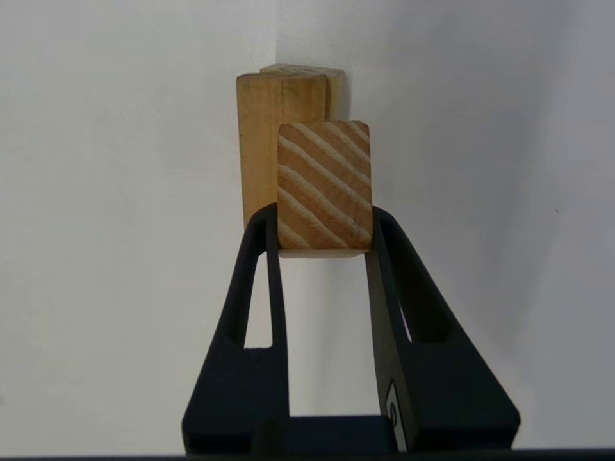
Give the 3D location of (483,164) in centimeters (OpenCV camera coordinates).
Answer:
(7.6, -2.9, 18.1)

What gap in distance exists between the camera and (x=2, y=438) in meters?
0.333

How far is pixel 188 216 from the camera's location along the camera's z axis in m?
0.213

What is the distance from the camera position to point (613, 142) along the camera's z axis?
6.71 inches

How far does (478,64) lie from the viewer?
165 mm

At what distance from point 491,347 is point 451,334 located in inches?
6.38

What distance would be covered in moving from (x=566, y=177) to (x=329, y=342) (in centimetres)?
14.3

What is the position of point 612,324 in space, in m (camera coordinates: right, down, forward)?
(0.150, 0.046, 0.206)

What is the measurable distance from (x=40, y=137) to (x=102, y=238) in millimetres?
60

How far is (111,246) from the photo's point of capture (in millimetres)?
228

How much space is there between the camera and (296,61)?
173 millimetres

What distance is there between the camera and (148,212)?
8.45 inches

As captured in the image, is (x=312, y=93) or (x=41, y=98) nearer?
(x=312, y=93)

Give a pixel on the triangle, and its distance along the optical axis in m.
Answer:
[325,186], 0.109 m

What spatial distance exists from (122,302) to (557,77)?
248 mm

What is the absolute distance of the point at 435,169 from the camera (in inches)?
7.27

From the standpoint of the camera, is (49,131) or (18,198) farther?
(18,198)

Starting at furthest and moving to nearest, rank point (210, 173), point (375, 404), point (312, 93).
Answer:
point (375, 404) > point (210, 173) > point (312, 93)
